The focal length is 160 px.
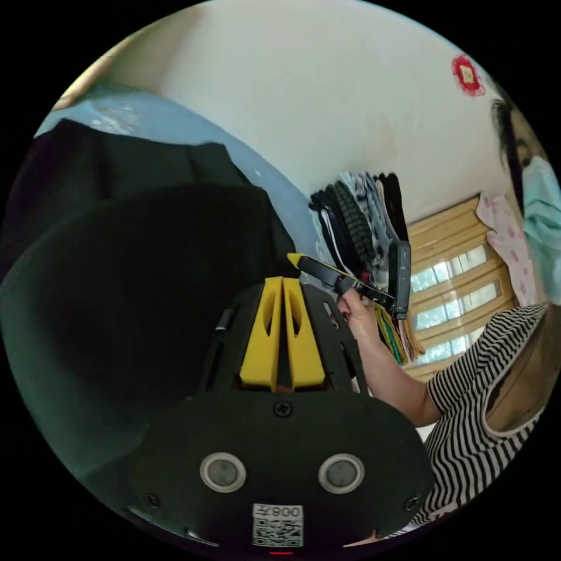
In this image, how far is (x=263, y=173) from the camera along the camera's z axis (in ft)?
1.767

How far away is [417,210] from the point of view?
1.249 metres

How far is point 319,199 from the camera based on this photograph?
0.808 meters

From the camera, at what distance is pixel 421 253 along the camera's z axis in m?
1.484

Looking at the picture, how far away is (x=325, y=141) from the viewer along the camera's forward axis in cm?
55.3

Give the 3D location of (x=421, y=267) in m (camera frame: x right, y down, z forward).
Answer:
(1.609, -0.204, 1.497)

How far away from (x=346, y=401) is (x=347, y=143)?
91.6 centimetres

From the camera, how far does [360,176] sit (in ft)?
2.141

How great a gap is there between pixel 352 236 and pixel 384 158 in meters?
0.550

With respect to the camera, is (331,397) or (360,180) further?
(360,180)

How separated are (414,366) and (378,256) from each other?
2.042 meters

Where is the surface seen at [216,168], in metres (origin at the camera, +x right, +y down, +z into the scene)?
(-0.121, -0.213, 0.243)

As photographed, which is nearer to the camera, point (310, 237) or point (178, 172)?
point (178, 172)

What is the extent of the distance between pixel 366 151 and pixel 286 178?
0.454 m

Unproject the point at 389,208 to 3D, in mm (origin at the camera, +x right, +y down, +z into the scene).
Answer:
(487, -348, 609)

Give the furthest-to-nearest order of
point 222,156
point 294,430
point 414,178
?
1. point 414,178
2. point 222,156
3. point 294,430

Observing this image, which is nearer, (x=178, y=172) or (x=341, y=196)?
(x=178, y=172)

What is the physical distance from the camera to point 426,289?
5.114 feet

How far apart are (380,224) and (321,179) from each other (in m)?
0.419

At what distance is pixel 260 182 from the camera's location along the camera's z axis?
1.635 ft

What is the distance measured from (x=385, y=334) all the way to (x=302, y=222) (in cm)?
82.8

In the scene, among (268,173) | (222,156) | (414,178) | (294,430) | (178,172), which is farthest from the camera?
(414,178)

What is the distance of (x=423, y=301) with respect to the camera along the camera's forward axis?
1590 mm
